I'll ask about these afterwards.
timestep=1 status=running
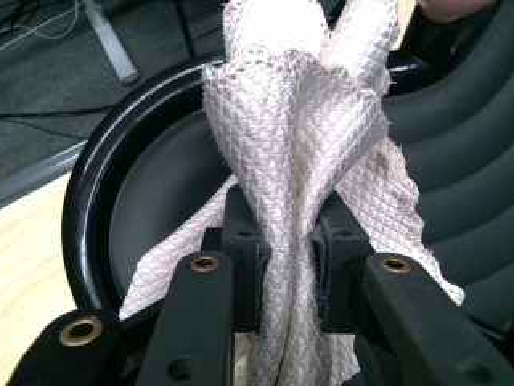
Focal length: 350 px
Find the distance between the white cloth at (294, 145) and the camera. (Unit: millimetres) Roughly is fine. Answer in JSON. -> {"estimate_mm": 86}
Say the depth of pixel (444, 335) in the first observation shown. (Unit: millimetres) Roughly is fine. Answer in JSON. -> {"estimate_mm": 55}
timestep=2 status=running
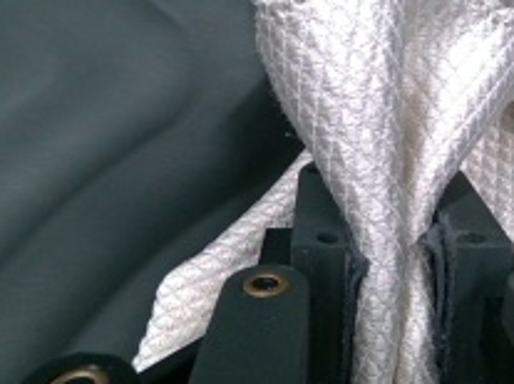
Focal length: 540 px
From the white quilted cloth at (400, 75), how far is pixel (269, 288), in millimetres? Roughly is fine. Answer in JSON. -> {"estimate_mm": 39}
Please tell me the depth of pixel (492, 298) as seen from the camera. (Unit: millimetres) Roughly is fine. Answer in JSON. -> {"estimate_mm": 76}
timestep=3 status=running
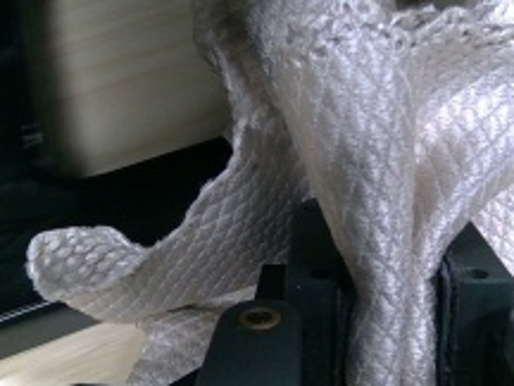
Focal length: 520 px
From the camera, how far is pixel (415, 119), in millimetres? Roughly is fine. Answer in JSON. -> {"estimate_mm": 77}
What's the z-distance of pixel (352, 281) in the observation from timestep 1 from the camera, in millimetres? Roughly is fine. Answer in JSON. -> {"estimate_mm": 80}
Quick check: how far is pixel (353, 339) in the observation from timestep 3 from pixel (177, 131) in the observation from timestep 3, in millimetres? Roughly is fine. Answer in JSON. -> {"estimate_mm": 84}
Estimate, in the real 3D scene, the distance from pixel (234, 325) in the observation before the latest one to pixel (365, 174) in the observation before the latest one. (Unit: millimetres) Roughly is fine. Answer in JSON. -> {"estimate_mm": 31}
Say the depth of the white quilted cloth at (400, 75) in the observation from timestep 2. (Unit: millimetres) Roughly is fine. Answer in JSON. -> {"estimate_mm": 82}
